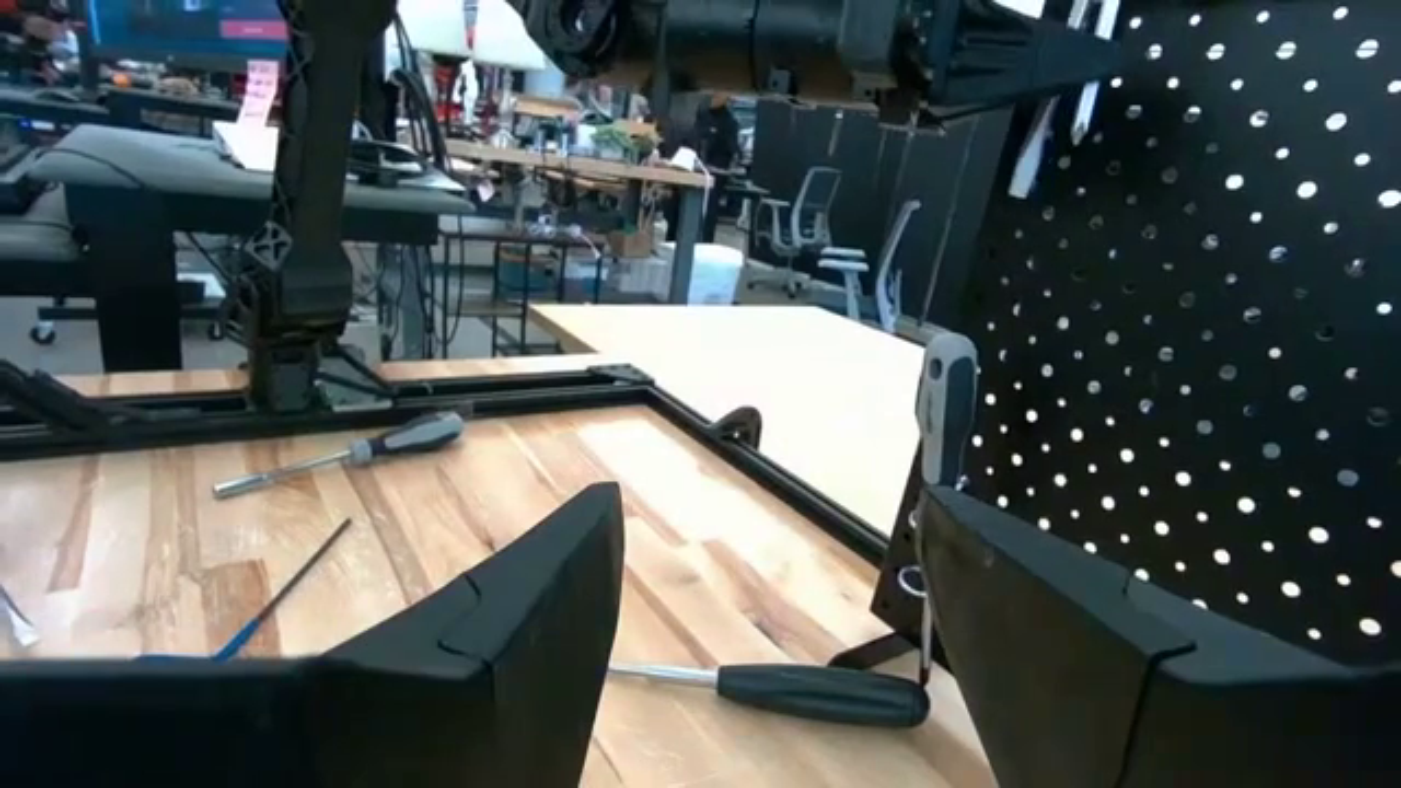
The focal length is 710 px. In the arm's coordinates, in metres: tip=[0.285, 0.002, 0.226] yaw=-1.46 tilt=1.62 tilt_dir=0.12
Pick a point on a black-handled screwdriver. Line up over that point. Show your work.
Black-handled screwdriver: pixel (821, 694)
Where the gripper would land: below the image
Gap right in the image ≈ 0.076 m
Gap up in the image ≈ 0.224 m
Image right, in the arm's axes = (cos(yaw), sin(yaw)) = (cos(-1.46), sin(-1.46)) = (0.111, -0.994)
Image up, in the arm's axes = (-sin(yaw), cos(yaw)) = (0.994, 0.111)
Move = gap right × image right + gap up × image up = 0.076 × (0.111, -0.994) + 0.224 × (0.994, 0.111) = (0.231, -0.051) m
Goal = tip + move = (0.285, 0.002) + (0.231, -0.051) = (0.516, -0.049) m
Distance to move = √(0.231² + (-0.051)²) = 0.237 m
Already lined up (within 0.02 m)? 0.237 ≥ 0.02, so no
